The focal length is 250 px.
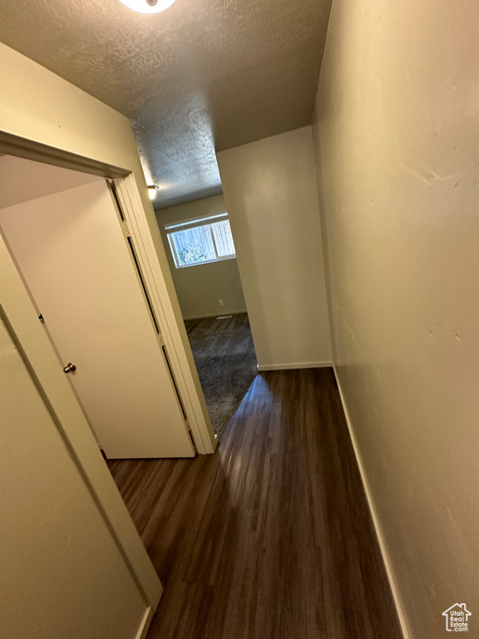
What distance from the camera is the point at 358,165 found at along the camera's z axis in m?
0.86

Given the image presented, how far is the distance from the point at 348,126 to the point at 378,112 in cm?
36

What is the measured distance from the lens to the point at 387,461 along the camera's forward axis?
3.15ft

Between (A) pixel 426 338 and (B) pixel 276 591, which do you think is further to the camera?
(B) pixel 276 591

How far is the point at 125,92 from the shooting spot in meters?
1.24

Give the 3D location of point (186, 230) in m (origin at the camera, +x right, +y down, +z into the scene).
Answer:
(-1.10, -1.84, 5.12)

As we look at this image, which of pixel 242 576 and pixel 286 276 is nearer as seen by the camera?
pixel 242 576

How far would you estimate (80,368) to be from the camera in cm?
184

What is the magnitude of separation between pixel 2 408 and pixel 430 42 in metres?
1.24

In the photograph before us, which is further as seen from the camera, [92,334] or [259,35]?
[92,334]

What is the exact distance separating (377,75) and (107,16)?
0.94 metres

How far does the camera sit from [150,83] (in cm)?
121

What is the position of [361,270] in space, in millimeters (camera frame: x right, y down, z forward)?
(505, -202, 1020)

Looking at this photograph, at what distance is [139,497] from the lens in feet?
5.72

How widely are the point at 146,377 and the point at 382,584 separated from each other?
1631mm

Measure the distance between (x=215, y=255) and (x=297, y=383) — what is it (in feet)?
11.2

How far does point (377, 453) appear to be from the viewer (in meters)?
1.11

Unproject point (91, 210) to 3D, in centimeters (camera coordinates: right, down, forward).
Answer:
(-88, -64, 145)

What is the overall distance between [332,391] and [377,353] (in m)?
1.58

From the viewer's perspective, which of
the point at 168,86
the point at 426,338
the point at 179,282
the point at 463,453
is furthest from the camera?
the point at 179,282

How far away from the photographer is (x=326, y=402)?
2.23m

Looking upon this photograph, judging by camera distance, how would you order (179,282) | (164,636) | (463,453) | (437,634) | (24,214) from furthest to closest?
(179,282)
(24,214)
(164,636)
(437,634)
(463,453)

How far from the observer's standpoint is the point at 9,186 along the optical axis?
4.75ft
